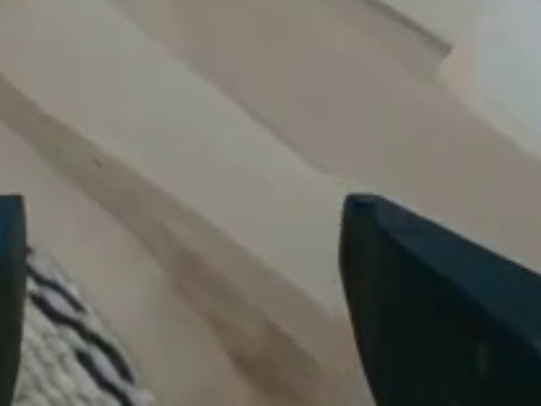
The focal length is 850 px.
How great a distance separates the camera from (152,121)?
0.903 feet

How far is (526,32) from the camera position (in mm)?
272

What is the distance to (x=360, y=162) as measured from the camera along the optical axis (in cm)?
26.8

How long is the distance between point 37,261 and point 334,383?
97 mm

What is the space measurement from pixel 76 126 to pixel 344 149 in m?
0.09

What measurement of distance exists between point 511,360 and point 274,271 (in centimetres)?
18.8

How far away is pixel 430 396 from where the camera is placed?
0.297 ft

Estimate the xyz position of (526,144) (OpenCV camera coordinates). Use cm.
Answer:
(7.3, -1.8, 26.6)

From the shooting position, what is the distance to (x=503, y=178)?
0.868 feet

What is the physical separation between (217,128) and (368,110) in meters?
0.05

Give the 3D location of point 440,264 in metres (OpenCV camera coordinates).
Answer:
(0.016, 0.006, 0.090)

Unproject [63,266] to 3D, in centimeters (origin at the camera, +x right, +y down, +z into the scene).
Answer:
(-6.6, 2.0, 26.7)

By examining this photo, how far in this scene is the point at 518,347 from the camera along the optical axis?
75mm

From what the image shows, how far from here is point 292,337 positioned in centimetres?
25.9

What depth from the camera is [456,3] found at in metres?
0.28

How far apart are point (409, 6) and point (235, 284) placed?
4.09 inches

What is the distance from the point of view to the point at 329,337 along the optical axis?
0.849 ft
